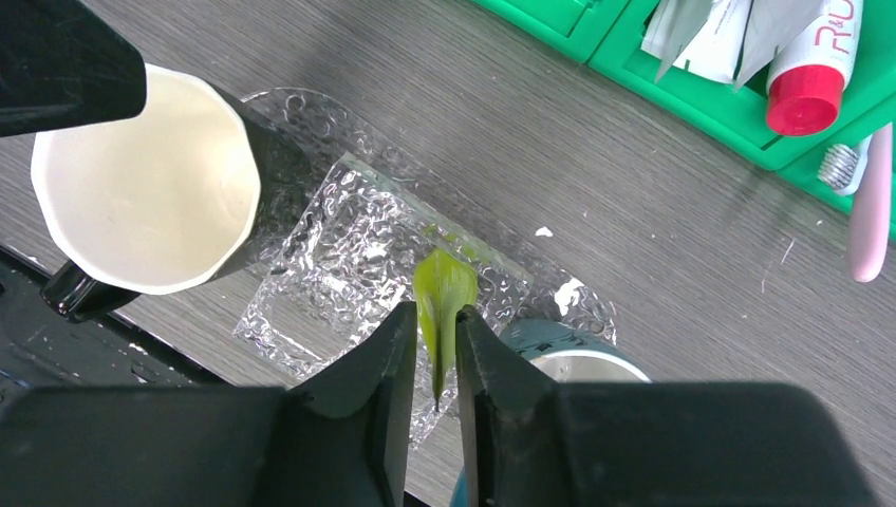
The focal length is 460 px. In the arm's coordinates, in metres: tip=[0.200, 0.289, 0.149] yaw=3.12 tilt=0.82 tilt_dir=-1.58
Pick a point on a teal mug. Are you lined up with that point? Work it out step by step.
Teal mug: at (571, 354)
Spot straight below the gripper: (433, 314)
Gap right in the image: about 0.053 m
Gap up in the image: about -0.022 m
Image right, in the arm's axes = (cos(yaw), sin(yaw)) = (cos(3.12), sin(3.12)) = (-1.000, 0.022)
Image up, in the arm's axes = (-sin(yaw), cos(yaw)) = (-0.022, -1.000)
Move = gap right * image right + gap up * image up = 0.053 * (-1.000, 0.022) + (-0.022) * (-0.022, -1.000) = (-0.053, 0.023) m
Target = tip + move = (0.200, 0.289) + (-0.053, 0.023) = (0.147, 0.312) m
Length of the move = sqrt((-0.053)^2 + 0.023^2) = 0.058 m
Lined up (within 0.02 m)? 0.058 >= 0.02, so no
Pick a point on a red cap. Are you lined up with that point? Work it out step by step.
Red cap: at (814, 73)
Spot straight below the gripper: (433, 314)
Gap right in the image: about 0.171 m
Gap up in the image: about 0.098 m
Image right, in the arm's axes = (cos(yaw), sin(yaw)) = (cos(3.12), sin(3.12)) = (-1.000, 0.022)
Image up, in the arm's axes = (-sin(yaw), cos(yaw)) = (-0.022, -1.000)
Move = gap right * image right + gap up * image up = 0.171 * (-1.000, 0.022) + 0.098 * (-0.022, -1.000) = (-0.173, -0.094) m
Target = tip + move = (0.200, 0.289) + (-0.173, -0.094) = (0.027, 0.195) m
Length of the move = sqrt((-0.173)^2 + (-0.094)^2) = 0.197 m
Lined up (within 0.02 m)? 0.197 >= 0.02, so no
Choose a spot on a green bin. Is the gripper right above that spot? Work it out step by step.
Green bin: at (634, 63)
Spot straight below the gripper: (433, 314)
Gap right in the image: about 0.102 m
Gap up in the image: about 0.113 m
Image right, in the arm's axes = (cos(yaw), sin(yaw)) = (cos(3.12), sin(3.12)) = (-1.000, 0.022)
Image up, in the arm's axes = (-sin(yaw), cos(yaw)) = (-0.022, -1.000)
Move = gap right * image right + gap up * image up = 0.102 * (-1.000, 0.022) + 0.113 * (-0.022, -1.000) = (-0.104, -0.111) m
Target = tip + move = (0.200, 0.289) + (-0.104, -0.111) = (0.096, 0.178) m
Length of the move = sqrt((-0.104)^2 + (-0.111)^2) = 0.152 m
Lined up (within 0.02 m)? 0.152 >= 0.02, so no
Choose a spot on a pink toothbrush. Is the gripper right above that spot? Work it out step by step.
Pink toothbrush: at (872, 211)
Spot straight below the gripper: (433, 314)
Gap right in the image: about 0.200 m
Gap up in the image: about 0.035 m
Image right, in the arm's axes = (cos(yaw), sin(yaw)) = (cos(3.12), sin(3.12)) = (-1.000, 0.022)
Image up, in the arm's axes = (-sin(yaw), cos(yaw)) = (-0.022, -1.000)
Move = gap right * image right + gap up * image up = 0.200 * (-1.000, 0.022) + 0.035 * (-0.022, -1.000) = (-0.201, -0.031) m
Target = tip + move = (0.200, 0.289) + (-0.201, -0.031) = (-0.001, 0.258) m
Length of the move = sqrt((-0.201)^2 + (-0.031)^2) = 0.203 m
Lined up (within 0.02 m)? 0.203 >= 0.02, so no
